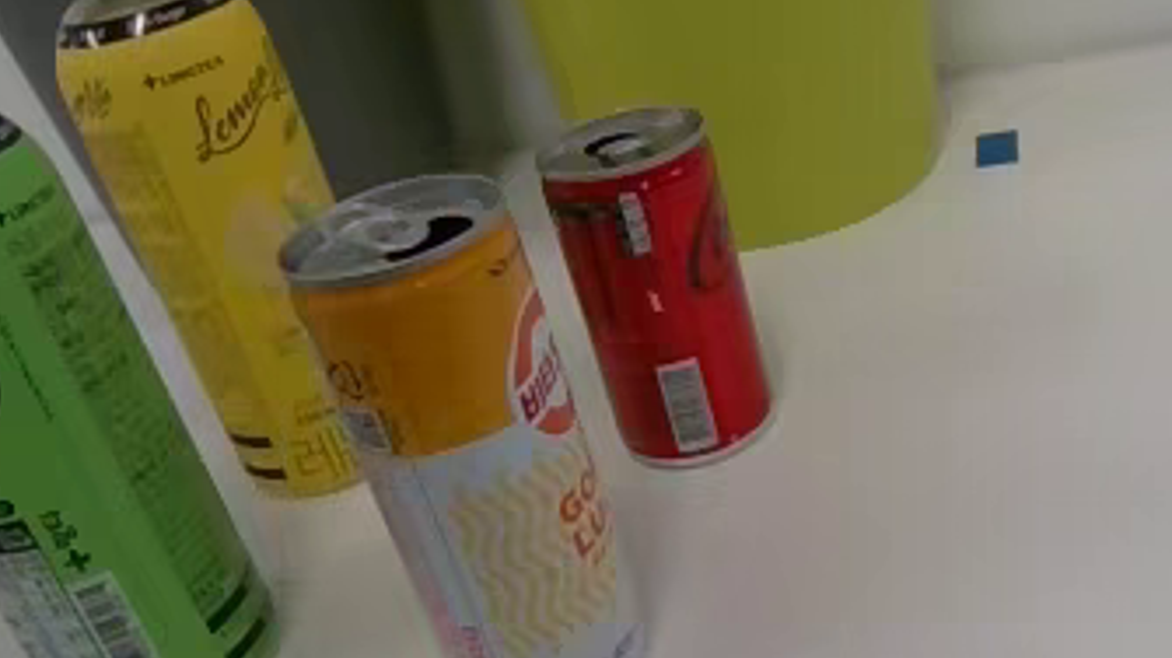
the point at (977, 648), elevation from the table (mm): 0
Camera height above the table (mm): 240
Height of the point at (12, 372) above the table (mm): 115
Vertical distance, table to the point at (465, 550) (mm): 60
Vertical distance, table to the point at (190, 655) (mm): 22
